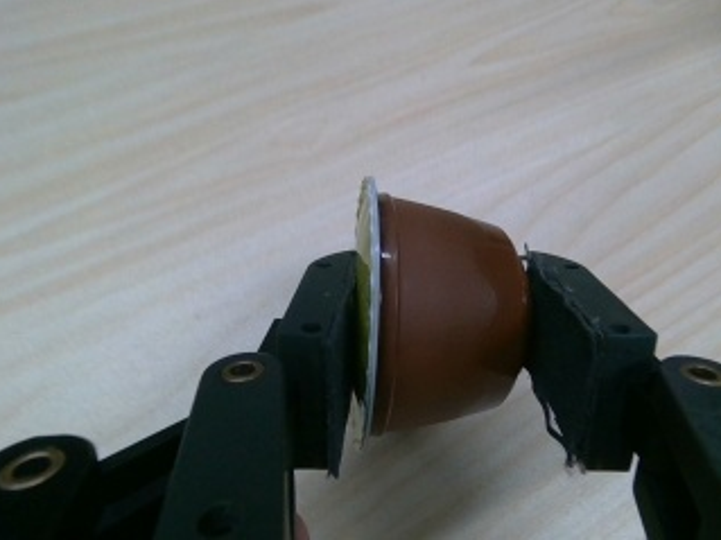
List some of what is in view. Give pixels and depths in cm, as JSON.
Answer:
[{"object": "brown coffee capsule", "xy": [446, 326], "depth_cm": 8.5}]

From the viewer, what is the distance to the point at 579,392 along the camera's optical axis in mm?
75

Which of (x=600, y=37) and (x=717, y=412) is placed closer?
(x=717, y=412)

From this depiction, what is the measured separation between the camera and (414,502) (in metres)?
0.120

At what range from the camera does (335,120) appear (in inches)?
7.01

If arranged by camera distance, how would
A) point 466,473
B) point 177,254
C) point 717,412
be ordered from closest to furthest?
point 717,412 < point 466,473 < point 177,254

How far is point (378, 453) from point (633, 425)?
7.0 cm

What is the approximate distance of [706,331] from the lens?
0.138m

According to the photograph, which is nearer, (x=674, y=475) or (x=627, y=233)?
(x=674, y=475)

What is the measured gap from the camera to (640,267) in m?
0.148

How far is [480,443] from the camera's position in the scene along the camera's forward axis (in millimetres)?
126

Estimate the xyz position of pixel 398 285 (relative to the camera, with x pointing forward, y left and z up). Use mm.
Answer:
(84, -7, -3)

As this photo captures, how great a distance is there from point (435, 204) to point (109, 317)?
103 millimetres

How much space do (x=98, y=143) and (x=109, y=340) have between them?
73mm

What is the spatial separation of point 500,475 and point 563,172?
0.103m

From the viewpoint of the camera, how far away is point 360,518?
119 mm

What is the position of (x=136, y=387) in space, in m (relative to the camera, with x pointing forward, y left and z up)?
(0.135, 0.059, -0.031)

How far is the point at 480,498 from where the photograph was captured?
12.0 cm
